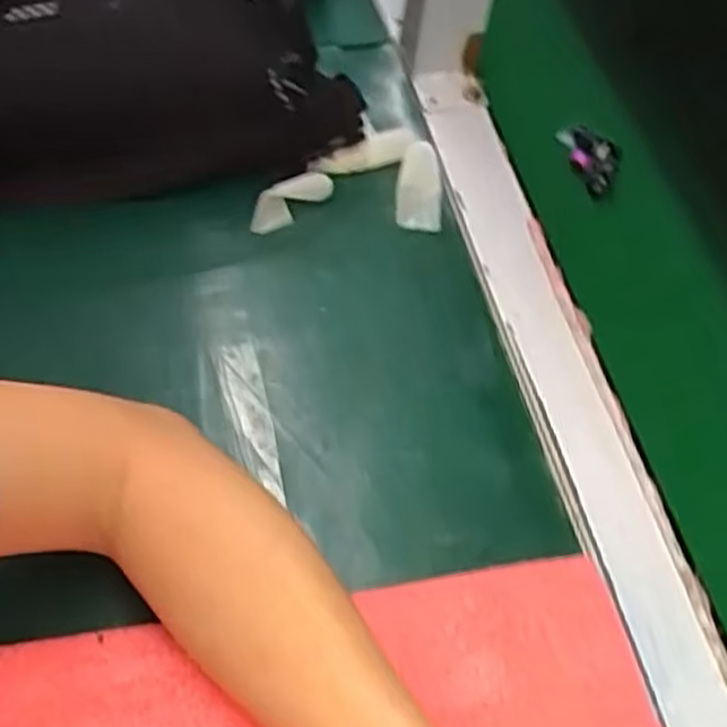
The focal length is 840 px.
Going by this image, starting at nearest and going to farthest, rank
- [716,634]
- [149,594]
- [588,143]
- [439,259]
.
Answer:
[149,594] → [716,634] → [439,259] → [588,143]

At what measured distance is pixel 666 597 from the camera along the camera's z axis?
1.165ft

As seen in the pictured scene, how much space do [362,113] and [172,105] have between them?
10.8 centimetres

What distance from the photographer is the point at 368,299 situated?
0.45 m

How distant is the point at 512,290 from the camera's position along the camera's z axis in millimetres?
452

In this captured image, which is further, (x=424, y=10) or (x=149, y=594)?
(x=424, y=10)

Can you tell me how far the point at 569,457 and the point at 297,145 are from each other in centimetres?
23.7

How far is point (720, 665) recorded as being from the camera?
34.2cm

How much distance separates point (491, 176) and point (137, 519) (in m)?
0.31

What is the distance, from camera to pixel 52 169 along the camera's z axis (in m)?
0.49

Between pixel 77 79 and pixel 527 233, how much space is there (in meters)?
0.26

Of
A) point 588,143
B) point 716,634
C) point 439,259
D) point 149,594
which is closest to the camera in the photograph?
point 149,594

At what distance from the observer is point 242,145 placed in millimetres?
490

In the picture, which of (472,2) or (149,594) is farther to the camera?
(472,2)

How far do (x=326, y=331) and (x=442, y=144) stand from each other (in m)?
0.17

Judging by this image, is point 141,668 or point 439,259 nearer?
point 141,668

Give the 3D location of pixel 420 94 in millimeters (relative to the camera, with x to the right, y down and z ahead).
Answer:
(33, -170, 567)

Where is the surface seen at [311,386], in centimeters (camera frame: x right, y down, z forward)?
(-2.6, 1.2, 41.1)

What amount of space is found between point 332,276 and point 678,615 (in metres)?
0.23

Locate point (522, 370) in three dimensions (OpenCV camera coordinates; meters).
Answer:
(0.077, 0.005, 0.430)

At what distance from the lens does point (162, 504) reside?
0.964 feet

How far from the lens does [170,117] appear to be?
47.3 centimetres

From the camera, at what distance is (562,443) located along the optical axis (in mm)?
405
